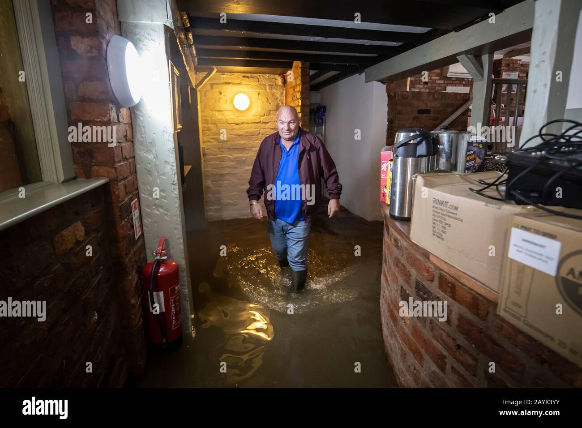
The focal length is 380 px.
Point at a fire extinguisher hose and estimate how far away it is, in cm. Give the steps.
Pixel: (151, 299)
Opposite edges: (154, 258), (164, 344)
Apparent span = sqrt((164 - 154)^2 + (344 - 258)^2) = 87 px
Real span ≈ 43.0 cm
Depth = focal length * real span / apparent span = 380 * 43.0 / 87 = 187.8 cm
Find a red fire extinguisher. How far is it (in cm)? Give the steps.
Pixel: (163, 299)
Opposite edges: (162, 236), (165, 348)
Apparent span = sqrt((165 - 162)^2 + (348 - 236)^2) = 112 px
Real span ≈ 55.5 cm
Depth = focal length * real span / apparent span = 380 * 55.5 / 112 = 188.3 cm
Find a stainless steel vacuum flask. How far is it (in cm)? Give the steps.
Pixel: (407, 168)
Opposite edges: (397, 219), (418, 128)
Apparent span = sqrt((418 - 397)^2 + (219 - 128)^2) = 93 px
Real span ≈ 39.5 cm
Depth = focal length * real span / apparent span = 380 * 39.5 / 93 = 161.4 cm
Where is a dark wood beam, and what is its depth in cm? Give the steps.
Pixel: (305, 30)
Opposite edges: (190, 21), (425, 39)
Apparent span = sqrt((425 - 190)^2 + (39 - 21)^2) = 236 px
Real span ≈ 176.0 cm
Depth = focal length * real span / apparent span = 380 * 176.0 / 236 = 283.4 cm
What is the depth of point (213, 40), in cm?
301.0
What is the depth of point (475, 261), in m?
1.071
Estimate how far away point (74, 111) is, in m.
1.511
